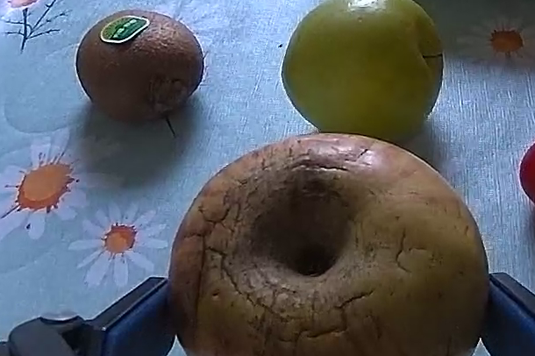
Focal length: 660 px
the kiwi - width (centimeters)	4.9
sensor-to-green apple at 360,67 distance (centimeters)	20.6
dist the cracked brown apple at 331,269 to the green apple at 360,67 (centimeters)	9.6
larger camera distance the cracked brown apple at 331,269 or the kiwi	kiwi
